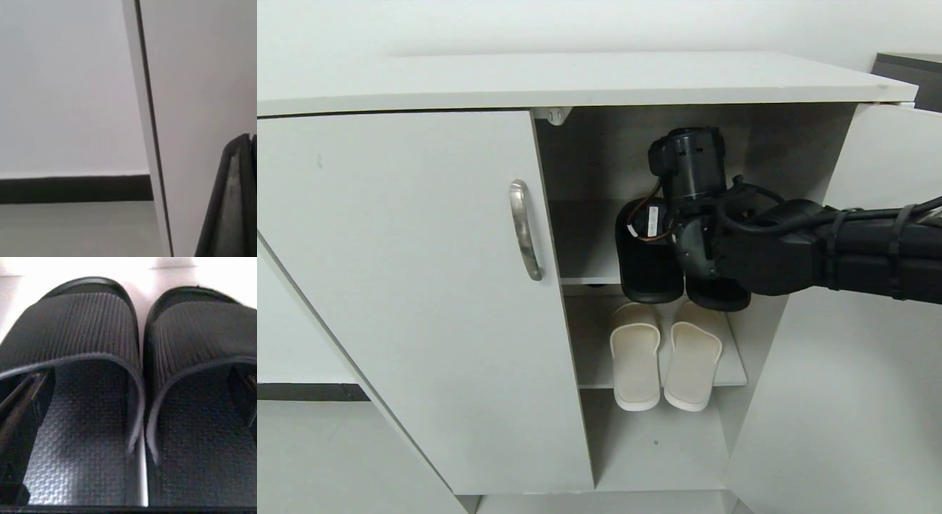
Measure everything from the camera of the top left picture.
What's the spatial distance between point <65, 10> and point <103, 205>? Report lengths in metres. 0.446 m
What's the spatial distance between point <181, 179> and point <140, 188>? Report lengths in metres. 0.457 m
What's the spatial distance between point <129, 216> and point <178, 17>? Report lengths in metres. 0.632 m
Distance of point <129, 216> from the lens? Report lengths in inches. 34.9 in
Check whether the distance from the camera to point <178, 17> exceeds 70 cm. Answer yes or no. No
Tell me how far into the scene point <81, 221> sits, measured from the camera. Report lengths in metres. 0.899 m
